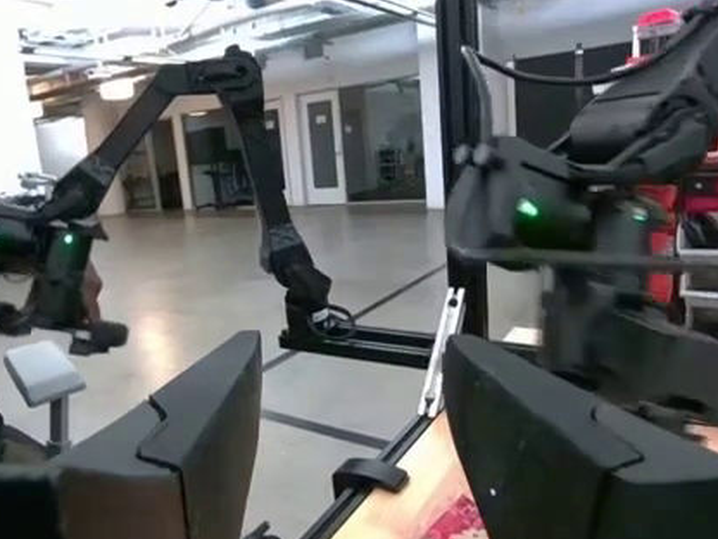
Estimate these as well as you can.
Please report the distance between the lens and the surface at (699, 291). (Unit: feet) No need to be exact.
roughly 7 ft
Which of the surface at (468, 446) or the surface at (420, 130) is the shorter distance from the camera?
the surface at (468, 446)
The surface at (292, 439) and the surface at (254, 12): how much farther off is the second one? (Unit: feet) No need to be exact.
roughly 10 ft
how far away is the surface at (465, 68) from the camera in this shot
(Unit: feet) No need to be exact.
roughly 2 ft
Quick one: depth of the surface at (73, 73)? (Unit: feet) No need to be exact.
roughly 17 ft
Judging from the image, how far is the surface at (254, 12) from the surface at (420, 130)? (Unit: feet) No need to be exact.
roughly 6 ft
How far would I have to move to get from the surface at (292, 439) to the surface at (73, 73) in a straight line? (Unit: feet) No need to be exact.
roughly 15 ft
